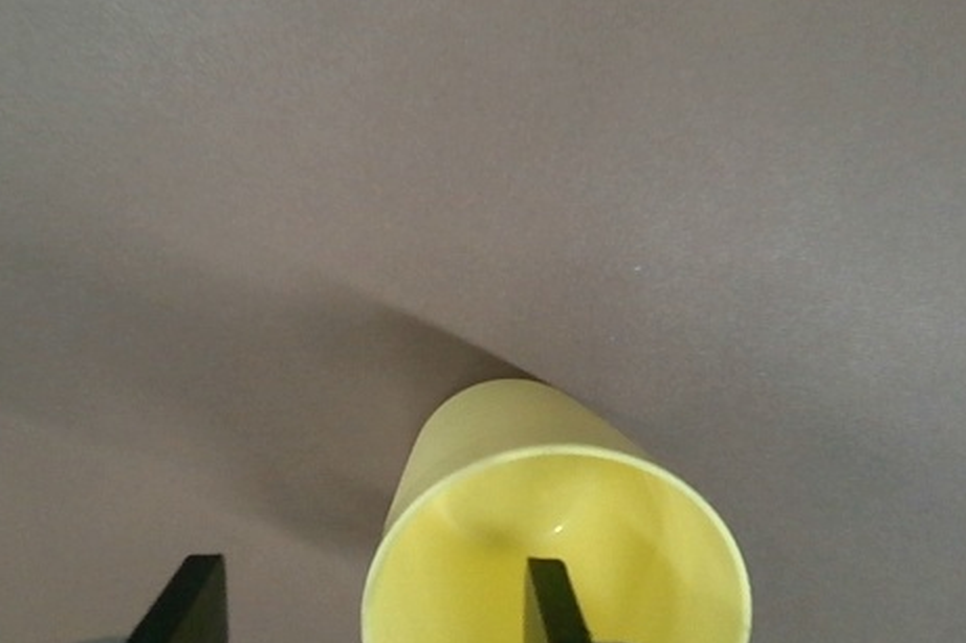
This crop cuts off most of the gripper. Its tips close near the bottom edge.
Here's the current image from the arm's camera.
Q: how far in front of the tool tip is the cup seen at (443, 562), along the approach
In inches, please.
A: 2.1 in along the approach axis.
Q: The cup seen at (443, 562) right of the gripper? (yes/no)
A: yes
